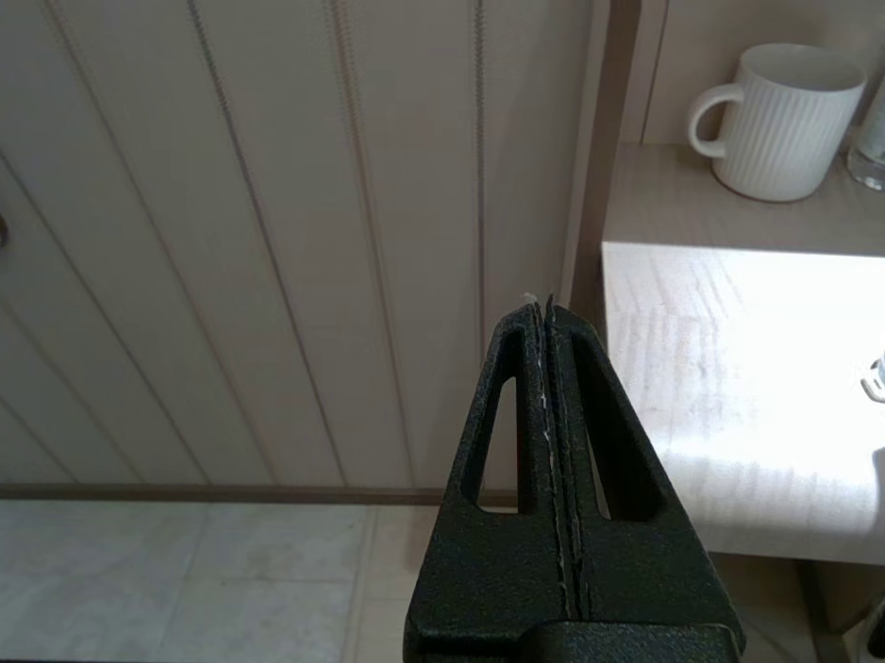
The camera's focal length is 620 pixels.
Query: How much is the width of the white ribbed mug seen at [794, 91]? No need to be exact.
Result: 11 cm
